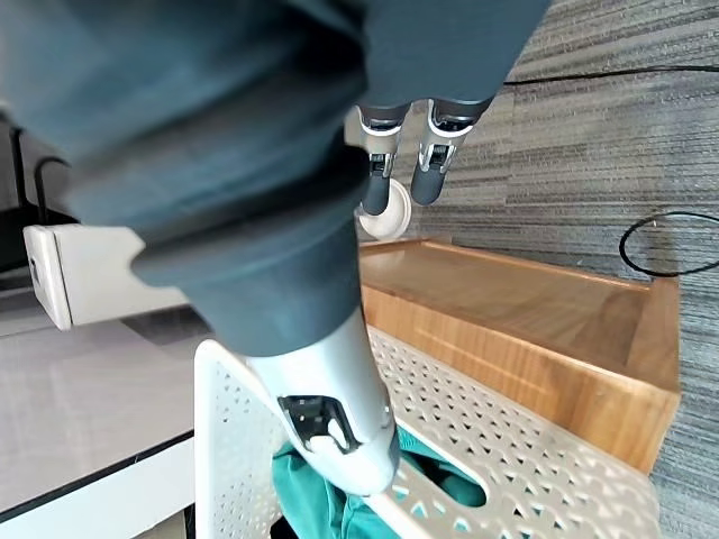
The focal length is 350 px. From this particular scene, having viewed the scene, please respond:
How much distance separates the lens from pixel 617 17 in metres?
0.508

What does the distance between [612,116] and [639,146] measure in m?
0.060

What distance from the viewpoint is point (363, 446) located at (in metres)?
0.085

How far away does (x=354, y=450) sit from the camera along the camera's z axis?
8.4cm

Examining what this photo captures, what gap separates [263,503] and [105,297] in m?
0.448

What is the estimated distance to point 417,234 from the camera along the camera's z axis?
31.68 inches

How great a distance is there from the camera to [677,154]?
1.591 feet

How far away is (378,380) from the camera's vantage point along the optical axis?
88 mm

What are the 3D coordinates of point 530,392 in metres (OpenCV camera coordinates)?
(0.119, 0.067, 0.224)

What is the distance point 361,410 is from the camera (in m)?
0.082

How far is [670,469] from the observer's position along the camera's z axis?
0.535 m

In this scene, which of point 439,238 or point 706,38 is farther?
point 439,238

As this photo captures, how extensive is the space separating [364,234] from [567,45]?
0.513 m

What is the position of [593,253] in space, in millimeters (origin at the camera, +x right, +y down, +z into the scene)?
(404, -53, 571)

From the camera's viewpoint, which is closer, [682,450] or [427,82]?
[427,82]

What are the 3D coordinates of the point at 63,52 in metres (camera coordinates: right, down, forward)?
(-0.030, -0.025, 0.038)

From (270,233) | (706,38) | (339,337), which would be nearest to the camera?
(270,233)

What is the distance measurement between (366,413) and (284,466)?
262 millimetres

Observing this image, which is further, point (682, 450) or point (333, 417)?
point (682, 450)

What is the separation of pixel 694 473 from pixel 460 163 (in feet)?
2.047

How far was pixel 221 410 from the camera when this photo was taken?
26.1 cm

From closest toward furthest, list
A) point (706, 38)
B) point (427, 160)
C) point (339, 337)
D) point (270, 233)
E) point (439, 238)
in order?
point (270, 233), point (339, 337), point (427, 160), point (706, 38), point (439, 238)

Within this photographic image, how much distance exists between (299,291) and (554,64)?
2.344 feet
